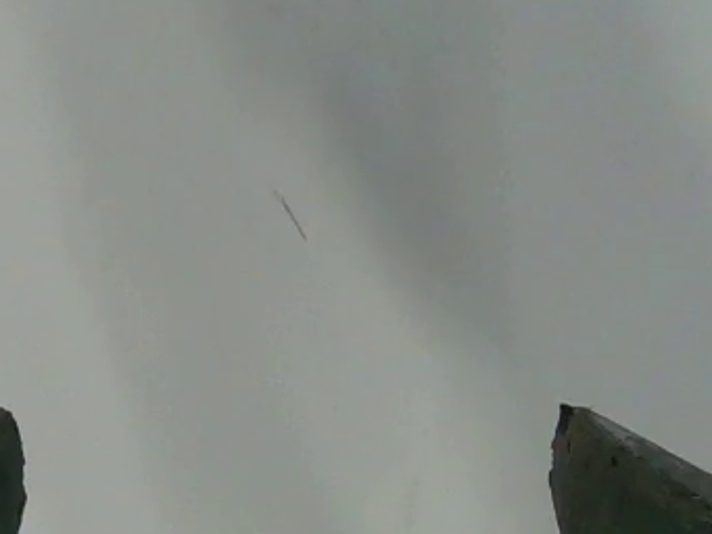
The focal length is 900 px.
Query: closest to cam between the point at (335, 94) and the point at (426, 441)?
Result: point at (426, 441)
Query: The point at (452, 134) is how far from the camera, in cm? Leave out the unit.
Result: 30.4
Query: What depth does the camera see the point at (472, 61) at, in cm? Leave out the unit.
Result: 30.6
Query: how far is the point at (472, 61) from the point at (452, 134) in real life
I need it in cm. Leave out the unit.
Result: 2.5
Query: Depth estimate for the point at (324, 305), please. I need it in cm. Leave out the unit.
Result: 31.2
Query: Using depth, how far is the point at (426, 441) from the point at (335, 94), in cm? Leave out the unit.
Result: 12.9
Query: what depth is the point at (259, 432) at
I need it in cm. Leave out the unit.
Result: 31.2
